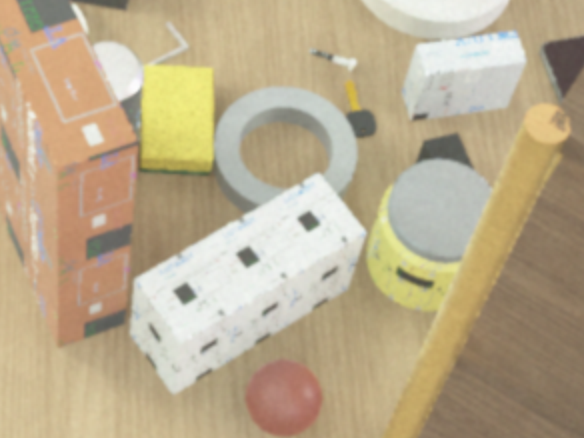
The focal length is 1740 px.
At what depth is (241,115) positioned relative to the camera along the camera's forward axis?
1397 mm

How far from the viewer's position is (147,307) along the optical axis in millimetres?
1246

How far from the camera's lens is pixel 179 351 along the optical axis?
4.041ft

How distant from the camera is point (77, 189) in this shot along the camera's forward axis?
110.1cm

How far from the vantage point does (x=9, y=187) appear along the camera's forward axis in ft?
4.17

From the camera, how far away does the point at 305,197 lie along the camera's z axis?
1.28m

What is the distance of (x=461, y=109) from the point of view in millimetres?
1441

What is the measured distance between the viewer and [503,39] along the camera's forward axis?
4.602 ft
